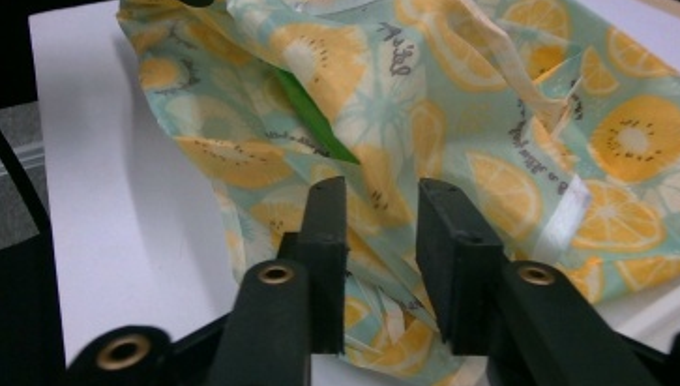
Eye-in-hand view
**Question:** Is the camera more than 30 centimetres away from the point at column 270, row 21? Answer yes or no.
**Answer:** No

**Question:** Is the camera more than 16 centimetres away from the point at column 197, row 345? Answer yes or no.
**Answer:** No

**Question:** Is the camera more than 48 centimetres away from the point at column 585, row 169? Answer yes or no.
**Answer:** No

